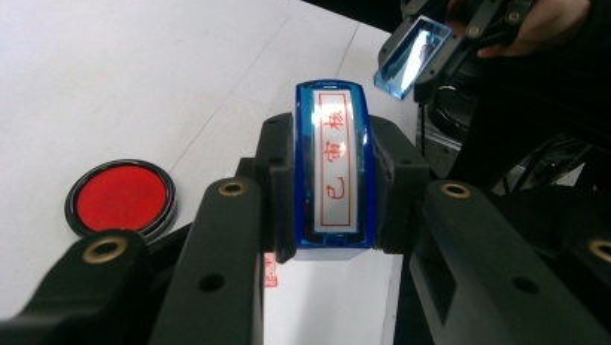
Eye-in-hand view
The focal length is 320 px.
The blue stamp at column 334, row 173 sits 9.7 cm from the camera.
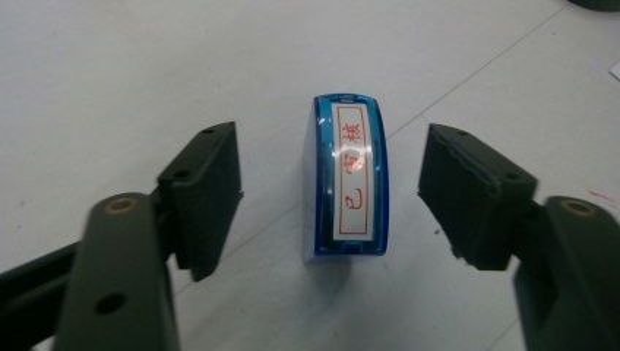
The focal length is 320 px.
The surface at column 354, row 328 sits 12.4 cm from the camera.
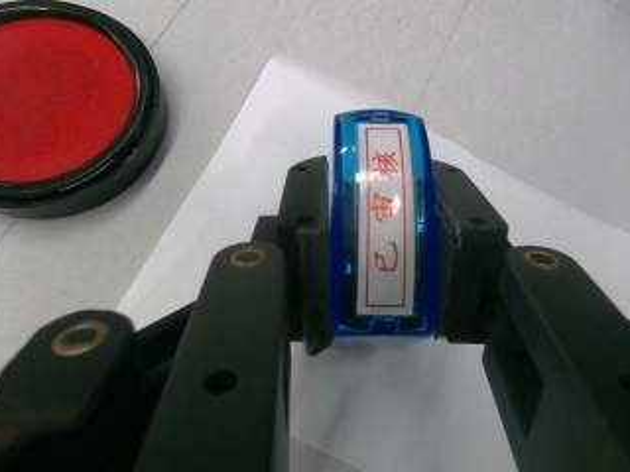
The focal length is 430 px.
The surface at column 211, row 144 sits 14.1 cm from the camera.
